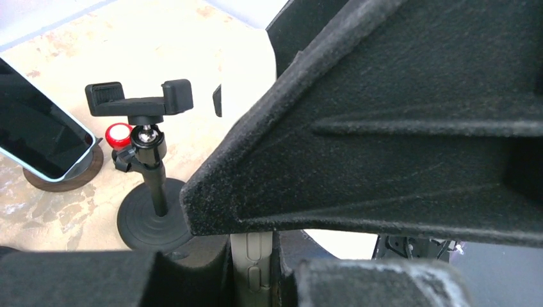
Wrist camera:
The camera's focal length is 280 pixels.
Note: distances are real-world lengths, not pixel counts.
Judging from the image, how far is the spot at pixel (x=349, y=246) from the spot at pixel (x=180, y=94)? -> 0.354 meters
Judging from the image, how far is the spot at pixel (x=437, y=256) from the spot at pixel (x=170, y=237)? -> 0.417 meters
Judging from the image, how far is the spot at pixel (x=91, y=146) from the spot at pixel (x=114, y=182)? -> 0.064 meters
